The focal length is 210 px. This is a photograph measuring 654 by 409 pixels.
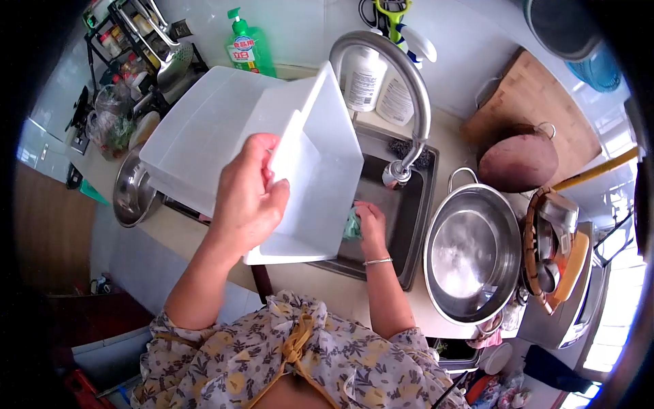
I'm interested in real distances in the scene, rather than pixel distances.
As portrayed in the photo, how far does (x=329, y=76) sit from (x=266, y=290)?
39.9 cm

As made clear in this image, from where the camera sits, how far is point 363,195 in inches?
27.06

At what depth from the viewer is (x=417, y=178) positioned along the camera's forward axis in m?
0.705

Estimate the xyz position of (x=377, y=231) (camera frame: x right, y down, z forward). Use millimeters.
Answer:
(90, 42, 411)

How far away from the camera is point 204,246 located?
17.8 cm

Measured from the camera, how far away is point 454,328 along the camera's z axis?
431 millimetres

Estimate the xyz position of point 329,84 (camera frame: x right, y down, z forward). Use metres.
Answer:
(-0.005, -0.178, 0.259)

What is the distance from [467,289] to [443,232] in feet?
0.526

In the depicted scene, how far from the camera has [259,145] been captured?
0.186 meters

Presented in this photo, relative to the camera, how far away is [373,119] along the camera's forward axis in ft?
1.696

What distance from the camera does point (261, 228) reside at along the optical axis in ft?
0.589

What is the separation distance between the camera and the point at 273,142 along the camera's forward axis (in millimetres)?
206

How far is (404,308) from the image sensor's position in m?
0.341

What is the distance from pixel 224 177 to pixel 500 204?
57.0 cm

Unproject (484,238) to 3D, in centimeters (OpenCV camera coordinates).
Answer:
(39.6, 7.4, 43.8)

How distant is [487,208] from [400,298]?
31.3 cm

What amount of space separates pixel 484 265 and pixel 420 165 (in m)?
0.326
